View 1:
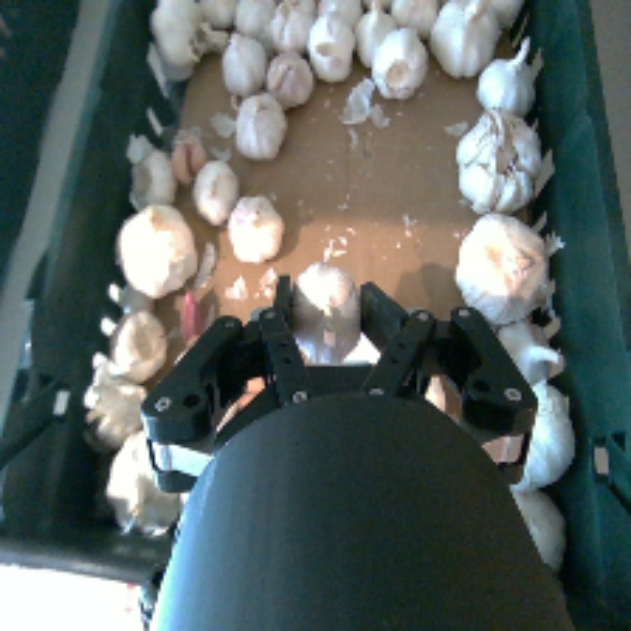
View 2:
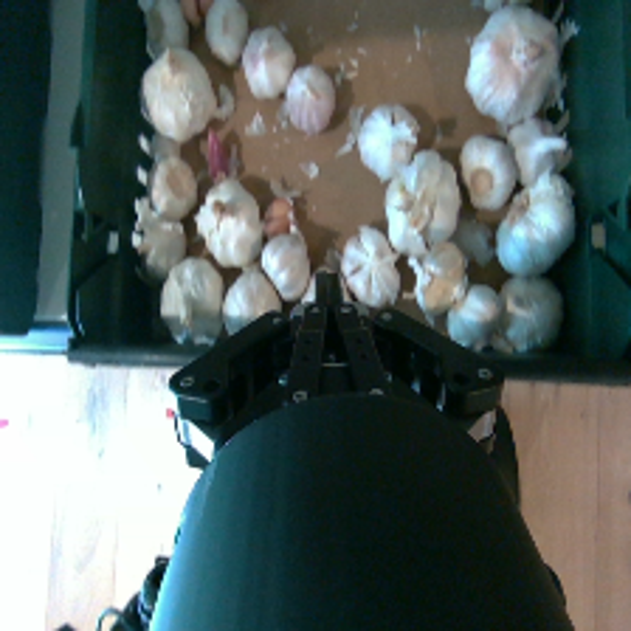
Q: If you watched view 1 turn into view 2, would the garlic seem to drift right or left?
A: right
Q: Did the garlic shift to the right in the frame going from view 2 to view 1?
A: no
